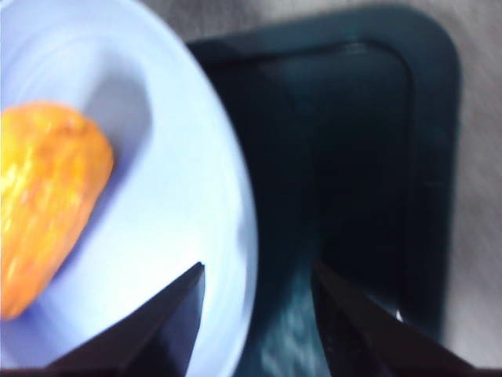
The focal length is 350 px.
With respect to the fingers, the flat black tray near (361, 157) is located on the right.
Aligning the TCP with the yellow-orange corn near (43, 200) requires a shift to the left.
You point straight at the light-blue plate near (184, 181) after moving 3 cm to the left and 2 cm up.
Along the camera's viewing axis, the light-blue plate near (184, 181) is 15 cm out.
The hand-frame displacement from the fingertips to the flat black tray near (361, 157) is 3 cm to the right, 4 cm up and 1 cm forward.
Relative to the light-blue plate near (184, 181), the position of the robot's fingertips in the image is lower.
